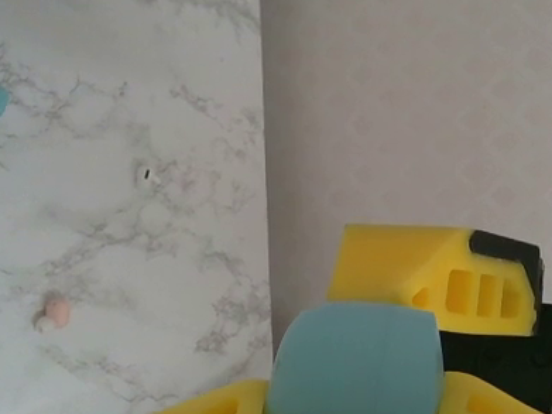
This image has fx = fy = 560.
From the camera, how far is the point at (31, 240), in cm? 40.9 cm
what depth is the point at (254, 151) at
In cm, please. 72.5 cm
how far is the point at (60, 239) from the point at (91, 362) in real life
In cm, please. 10.3 cm
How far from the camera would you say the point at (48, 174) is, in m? 0.424 m
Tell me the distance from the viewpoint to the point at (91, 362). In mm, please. 454 mm
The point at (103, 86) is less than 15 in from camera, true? no
